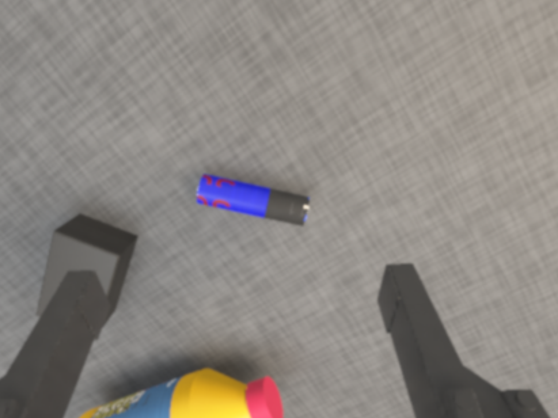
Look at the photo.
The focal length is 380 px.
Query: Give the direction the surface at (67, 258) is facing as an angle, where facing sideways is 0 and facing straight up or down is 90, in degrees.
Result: Approx. 90 degrees.
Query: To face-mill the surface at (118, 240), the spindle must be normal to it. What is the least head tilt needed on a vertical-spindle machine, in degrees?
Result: Approx. 90 degrees.
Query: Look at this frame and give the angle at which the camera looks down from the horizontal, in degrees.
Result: Approx. 70 degrees.
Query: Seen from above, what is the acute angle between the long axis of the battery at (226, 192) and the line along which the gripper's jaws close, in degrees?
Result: Approx. 13 degrees.
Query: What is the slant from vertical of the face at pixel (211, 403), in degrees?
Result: Approx. 21 degrees.
